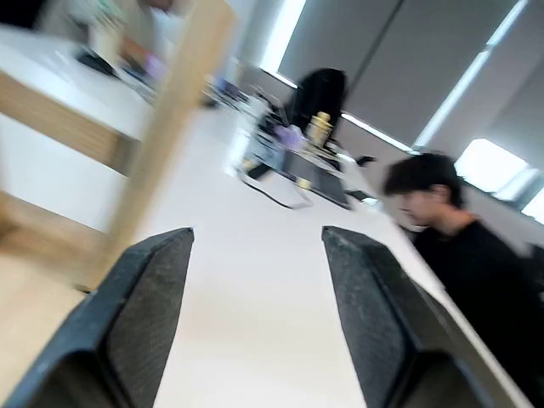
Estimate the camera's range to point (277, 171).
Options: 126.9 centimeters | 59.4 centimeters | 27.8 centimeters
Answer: 59.4 centimeters
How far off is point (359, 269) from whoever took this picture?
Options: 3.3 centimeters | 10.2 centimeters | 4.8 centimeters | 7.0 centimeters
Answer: 7.0 centimeters
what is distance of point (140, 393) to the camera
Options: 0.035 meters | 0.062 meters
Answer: 0.062 meters
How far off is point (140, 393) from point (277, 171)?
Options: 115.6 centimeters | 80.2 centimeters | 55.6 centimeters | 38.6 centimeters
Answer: 55.6 centimeters
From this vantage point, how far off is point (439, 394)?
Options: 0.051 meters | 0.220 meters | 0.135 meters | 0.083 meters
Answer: 0.051 meters
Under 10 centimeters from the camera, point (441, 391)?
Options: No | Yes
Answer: Yes
